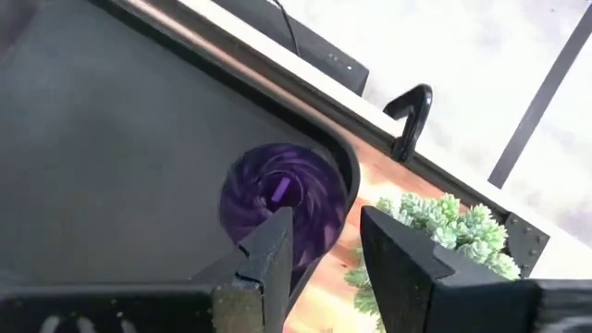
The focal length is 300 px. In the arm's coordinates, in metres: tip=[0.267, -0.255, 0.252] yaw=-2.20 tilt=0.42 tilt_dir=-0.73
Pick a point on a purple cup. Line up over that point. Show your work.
Purple cup: at (280, 176)
Going straight down, the gripper lands at: (310, 201)
Gap right in the image ≈ -0.021 m
Gap up in the image ≈ 0.018 m
Image right, in the arm's axes = (cos(yaw), sin(yaw)) = (cos(-2.20), sin(-2.20)) = (-0.589, -0.808)
Image up, in the arm's axes = (-sin(yaw), cos(yaw)) = (0.808, -0.589)
Move = gap right × image right + gap up × image up = -0.021 × (-0.589, -0.808) + 0.018 × (0.808, -0.589) = (0.027, 0.006) m
New position = tip + move = (0.267, -0.255) + (0.027, 0.006) = (0.294, -0.249) m
Distance to move = √(0.027² + 0.006²) = 0.028 m
Lined up already (within 0.02 m)? 0.028 ≥ 0.02, so no
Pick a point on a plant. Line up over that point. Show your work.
Plant: at (467, 232)
Going straight down, the gripper lands at: (310, 201)
Gap right in the image ≈ 0.143 m
Gap up in the image ≈ -0.030 m
Image right, in the arm's axes = (cos(yaw), sin(yaw)) = (cos(-2.20), sin(-2.20)) = (-0.589, -0.808)
Image up, in the arm's axes = (-sin(yaw), cos(yaw)) = (0.808, -0.589)
Move = gap right × image right + gap up × image up = 0.143 × (-0.589, -0.808) + (-0.030) × (0.808, -0.589) = (-0.108, -0.098) m
New position = tip + move = (0.267, -0.255) + (-0.108, -0.098) = (0.159, -0.353) m
Distance to move = √((-0.108)² + (-0.098)²) = 0.146 m
Lined up already (within 0.02 m)? 0.146 ≥ 0.02, so no
